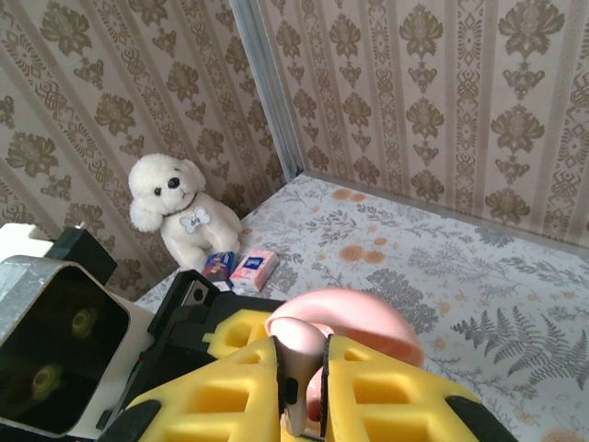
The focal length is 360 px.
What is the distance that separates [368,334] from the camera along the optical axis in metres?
0.099

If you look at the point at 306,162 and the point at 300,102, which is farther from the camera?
the point at 306,162

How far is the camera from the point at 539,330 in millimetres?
435

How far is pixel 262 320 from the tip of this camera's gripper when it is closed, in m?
0.045

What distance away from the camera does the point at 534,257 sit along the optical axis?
518 millimetres

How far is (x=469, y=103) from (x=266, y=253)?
401 millimetres

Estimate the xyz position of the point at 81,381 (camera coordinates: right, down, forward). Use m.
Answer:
(-0.067, 0.050, 0.111)

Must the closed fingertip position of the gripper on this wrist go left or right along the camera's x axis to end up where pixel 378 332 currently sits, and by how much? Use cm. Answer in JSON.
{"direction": "right", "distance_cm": 2.1}

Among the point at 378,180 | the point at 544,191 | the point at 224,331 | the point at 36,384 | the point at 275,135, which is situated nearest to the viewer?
the point at 36,384

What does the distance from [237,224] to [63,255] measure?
1.993ft

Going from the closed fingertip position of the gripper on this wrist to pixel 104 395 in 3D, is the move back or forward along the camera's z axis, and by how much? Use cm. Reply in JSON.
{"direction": "forward", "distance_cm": 3.7}

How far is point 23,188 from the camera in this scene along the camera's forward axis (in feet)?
1.817

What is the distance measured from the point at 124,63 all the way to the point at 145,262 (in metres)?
0.375

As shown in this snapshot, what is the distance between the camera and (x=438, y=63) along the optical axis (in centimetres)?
52.7

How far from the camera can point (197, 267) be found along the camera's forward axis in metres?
0.666

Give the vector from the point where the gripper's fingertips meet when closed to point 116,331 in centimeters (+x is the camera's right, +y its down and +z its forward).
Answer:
(-6.4, 0.3, 3.1)

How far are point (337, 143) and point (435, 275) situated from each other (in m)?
0.373

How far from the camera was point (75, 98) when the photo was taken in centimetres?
56.8

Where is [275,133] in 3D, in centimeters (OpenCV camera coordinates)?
(-5.1, -20.9, 85.9)

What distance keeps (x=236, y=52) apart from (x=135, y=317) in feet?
2.324

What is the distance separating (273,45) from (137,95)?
29.7cm

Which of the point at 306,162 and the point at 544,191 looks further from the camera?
the point at 306,162

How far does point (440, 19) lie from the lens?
490 millimetres

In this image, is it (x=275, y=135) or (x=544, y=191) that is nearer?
(x=544, y=191)

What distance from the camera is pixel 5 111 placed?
0.513 metres

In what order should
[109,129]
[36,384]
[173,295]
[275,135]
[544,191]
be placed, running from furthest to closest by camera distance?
[275,135]
[109,129]
[544,191]
[173,295]
[36,384]

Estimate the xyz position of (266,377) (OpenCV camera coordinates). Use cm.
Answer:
(-0.6, 3.1, 7.1)
